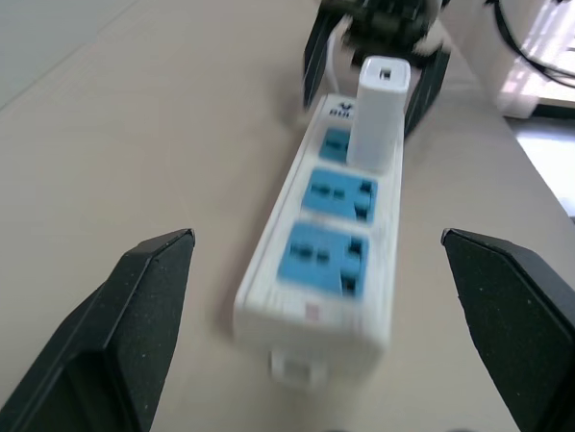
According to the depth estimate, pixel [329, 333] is 0.135 m from the camera.
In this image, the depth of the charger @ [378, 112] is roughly 0.176 m.
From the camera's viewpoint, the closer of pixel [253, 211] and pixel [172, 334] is pixel [172, 334].
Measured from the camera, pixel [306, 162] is 0.198 m away.
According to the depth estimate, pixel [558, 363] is 0.062 m from the camera.
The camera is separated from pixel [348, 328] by 0.134 m.
